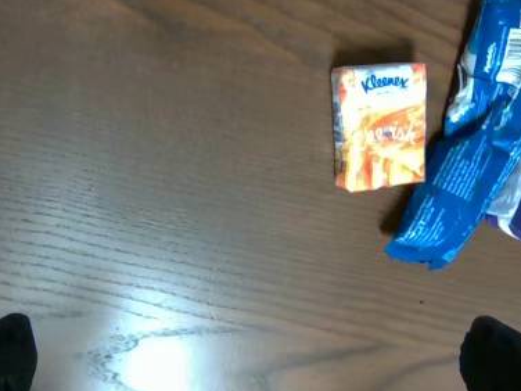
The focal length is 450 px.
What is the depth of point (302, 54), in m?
0.278
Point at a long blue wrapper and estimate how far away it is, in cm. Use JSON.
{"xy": [506, 60], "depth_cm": 26.8}
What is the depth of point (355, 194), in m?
0.306
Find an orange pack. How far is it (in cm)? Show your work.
Position in the image: (378, 92)
Opposite edges: (378, 66), (383, 186)
Apparent size = √((383 − 378)² + (186 − 66)²) = 120 px
Actual size ≈ 7.2 cm
Distance from the camera = focal length × actual size ÷ apparent size = 450 × 7.2 ÷ 120 = 27.0 cm
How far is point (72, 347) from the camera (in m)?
0.291
